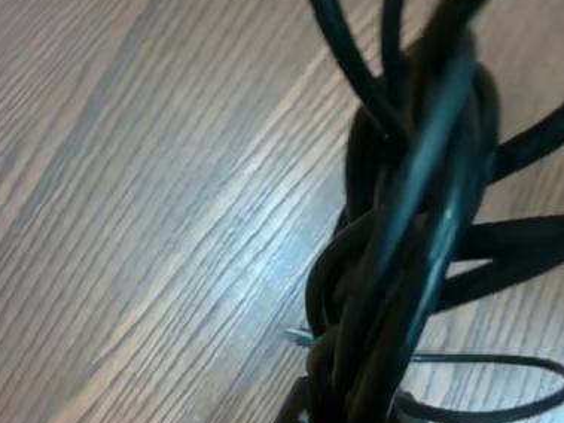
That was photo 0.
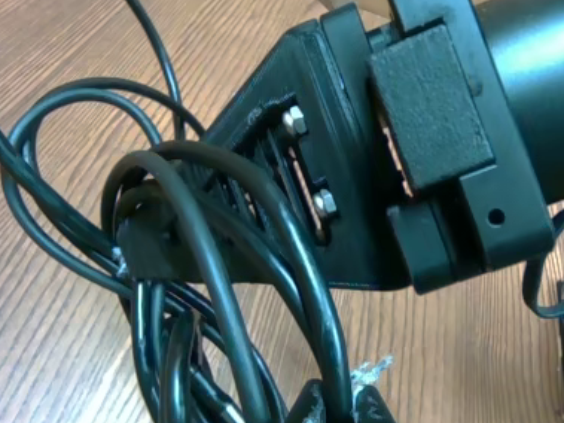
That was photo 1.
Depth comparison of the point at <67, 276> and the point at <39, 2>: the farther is the point at <39, 2>.
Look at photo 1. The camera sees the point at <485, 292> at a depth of 0.446 meters.
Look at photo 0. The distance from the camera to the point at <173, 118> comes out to 0.323 meters.
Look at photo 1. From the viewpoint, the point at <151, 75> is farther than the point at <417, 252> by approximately 0.482 meters.
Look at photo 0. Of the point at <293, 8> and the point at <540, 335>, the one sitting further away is the point at <293, 8>.
